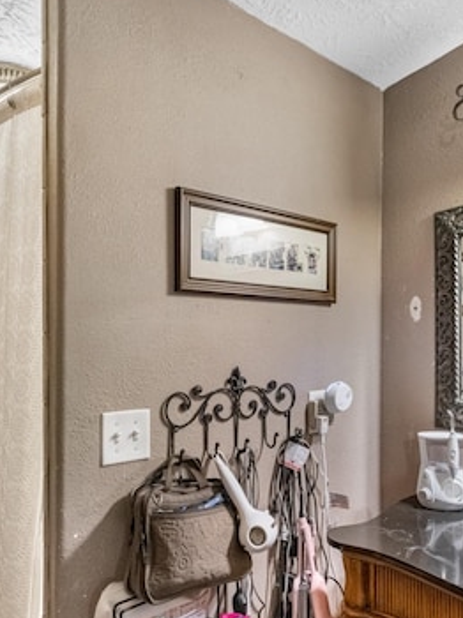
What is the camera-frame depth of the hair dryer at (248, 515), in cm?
113.7
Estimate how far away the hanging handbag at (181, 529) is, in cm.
105.6
